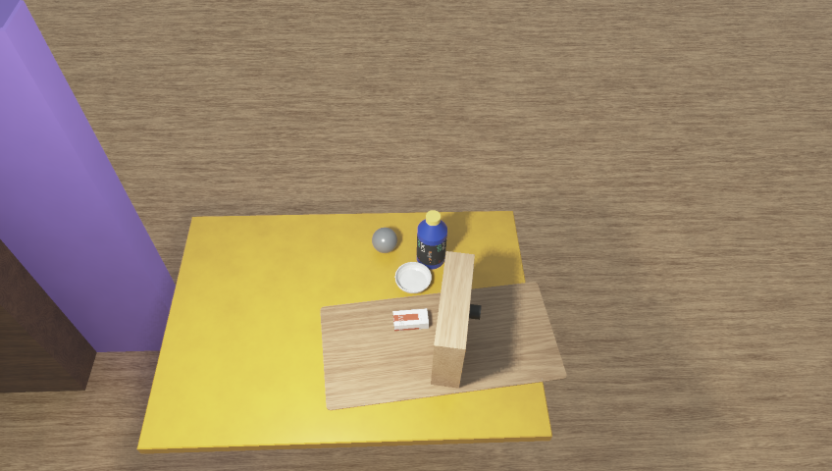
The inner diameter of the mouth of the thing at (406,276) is 73 mm.
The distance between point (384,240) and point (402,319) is 184 mm.
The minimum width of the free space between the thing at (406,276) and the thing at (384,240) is 43 mm.
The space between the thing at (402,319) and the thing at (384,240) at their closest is 149 mm.
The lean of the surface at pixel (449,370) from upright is 0°.
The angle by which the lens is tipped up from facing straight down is 38°.
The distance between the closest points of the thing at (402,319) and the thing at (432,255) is 113 mm.
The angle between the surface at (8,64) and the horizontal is 90°.
